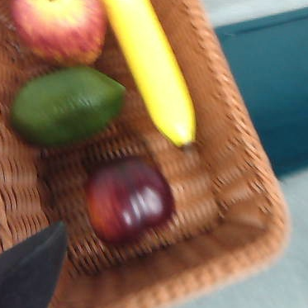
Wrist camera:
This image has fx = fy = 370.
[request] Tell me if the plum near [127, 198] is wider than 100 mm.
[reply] No.
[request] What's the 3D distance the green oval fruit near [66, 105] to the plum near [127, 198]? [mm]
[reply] 83 mm.
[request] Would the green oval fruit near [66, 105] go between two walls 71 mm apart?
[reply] Yes.
